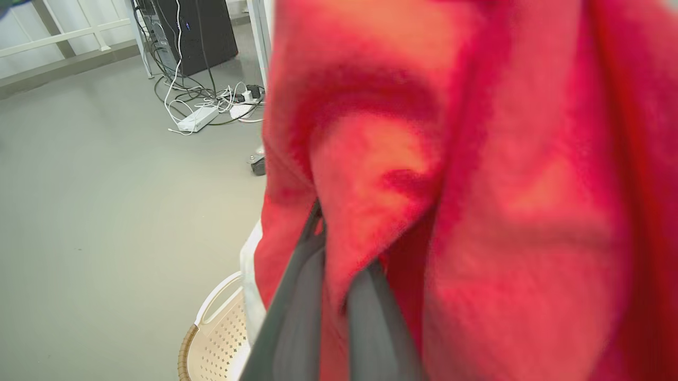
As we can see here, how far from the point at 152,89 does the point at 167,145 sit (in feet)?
2.41

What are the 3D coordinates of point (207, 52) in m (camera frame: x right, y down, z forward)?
(-0.868, -0.915, 1.707)

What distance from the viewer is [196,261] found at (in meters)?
0.65

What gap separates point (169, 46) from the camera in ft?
4.64

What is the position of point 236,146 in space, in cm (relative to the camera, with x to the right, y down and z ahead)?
(-40.1, -16.8, 103.0)

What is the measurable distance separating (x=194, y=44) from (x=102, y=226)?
128.9 centimetres

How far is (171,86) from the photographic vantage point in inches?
57.18

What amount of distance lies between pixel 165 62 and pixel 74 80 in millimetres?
864

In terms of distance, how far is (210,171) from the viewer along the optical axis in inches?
36.07

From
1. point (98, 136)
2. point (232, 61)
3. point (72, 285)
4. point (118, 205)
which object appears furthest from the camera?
point (232, 61)

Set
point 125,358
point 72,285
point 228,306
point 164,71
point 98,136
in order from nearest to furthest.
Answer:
1. point 228,306
2. point 125,358
3. point 72,285
4. point 98,136
5. point 164,71

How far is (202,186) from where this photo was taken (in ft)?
2.83

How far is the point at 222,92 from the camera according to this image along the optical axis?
1.40m

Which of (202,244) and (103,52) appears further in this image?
(103,52)

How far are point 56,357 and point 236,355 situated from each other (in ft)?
1.31

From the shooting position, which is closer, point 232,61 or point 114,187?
point 114,187

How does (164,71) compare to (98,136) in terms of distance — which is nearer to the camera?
(98,136)

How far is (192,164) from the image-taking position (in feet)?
3.13

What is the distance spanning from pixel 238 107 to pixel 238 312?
1060mm

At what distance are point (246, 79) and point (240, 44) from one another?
2.763ft

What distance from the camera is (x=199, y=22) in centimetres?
153.0

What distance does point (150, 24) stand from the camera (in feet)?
4.43

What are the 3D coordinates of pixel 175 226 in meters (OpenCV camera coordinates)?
(-0.463, 0.110, 0.735)
